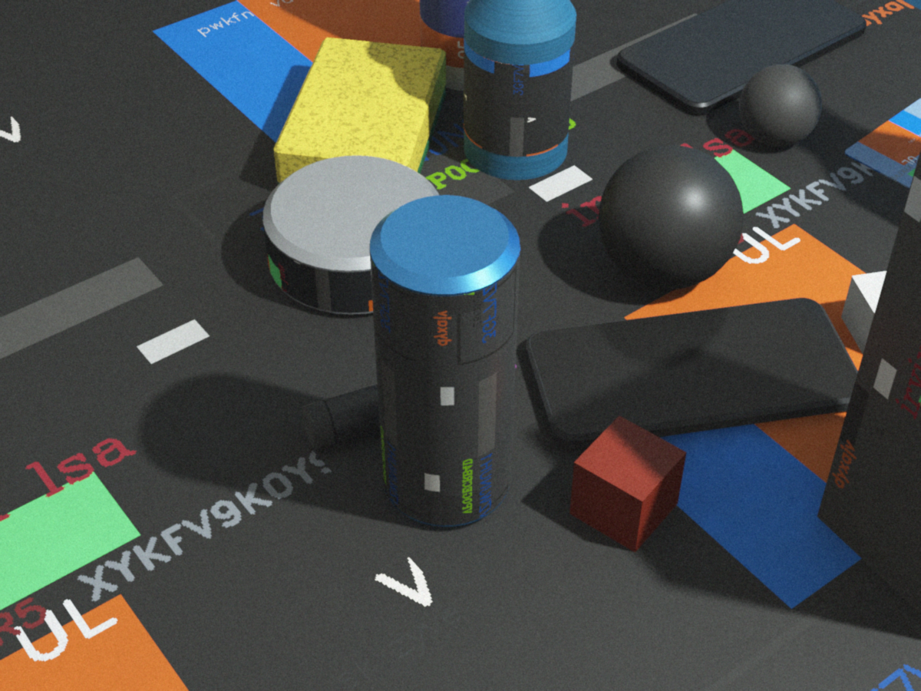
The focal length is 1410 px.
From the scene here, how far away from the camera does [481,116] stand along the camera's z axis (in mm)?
715

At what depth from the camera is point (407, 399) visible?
51.9 centimetres

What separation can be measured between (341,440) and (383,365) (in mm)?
87

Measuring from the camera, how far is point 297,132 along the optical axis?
714 mm

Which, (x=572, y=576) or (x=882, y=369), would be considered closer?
(x=882, y=369)

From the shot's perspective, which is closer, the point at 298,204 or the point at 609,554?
the point at 609,554

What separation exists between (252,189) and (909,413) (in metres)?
0.367

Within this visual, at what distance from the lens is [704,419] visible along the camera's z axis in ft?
1.977

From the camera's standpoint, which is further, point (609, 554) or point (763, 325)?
point (763, 325)

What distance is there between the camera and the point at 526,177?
734 mm

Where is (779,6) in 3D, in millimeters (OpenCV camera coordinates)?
(191, -203, 842)

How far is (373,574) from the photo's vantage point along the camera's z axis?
554 millimetres

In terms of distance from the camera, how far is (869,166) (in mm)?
742

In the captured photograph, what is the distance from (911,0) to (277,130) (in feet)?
2.193

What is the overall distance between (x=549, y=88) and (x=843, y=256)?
0.167 meters

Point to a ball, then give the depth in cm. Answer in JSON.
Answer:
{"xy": [671, 216], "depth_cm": 62.6}

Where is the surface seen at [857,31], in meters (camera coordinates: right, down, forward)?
(0.233, -0.184, 0.826)

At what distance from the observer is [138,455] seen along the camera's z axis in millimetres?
598
